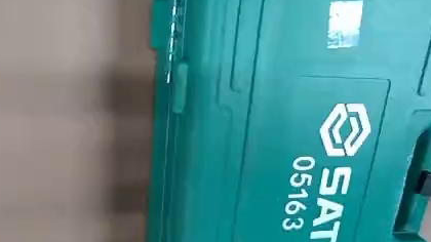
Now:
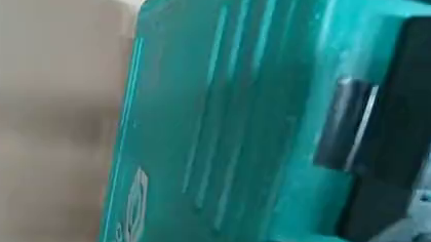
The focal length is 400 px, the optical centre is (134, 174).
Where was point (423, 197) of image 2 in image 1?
out of view
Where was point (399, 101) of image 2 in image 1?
out of view
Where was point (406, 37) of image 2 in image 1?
out of view
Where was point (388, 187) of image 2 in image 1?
out of view
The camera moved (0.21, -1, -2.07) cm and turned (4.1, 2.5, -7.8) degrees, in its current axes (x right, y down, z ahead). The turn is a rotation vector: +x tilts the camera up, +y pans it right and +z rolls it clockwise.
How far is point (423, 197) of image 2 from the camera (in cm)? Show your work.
Match in image 1: out of view, so can't triangulate
Depth ≈ 9.8 cm
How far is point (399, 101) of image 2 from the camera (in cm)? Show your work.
Match in image 1: out of view, so can't triangulate
Depth ≈ 10.2 cm
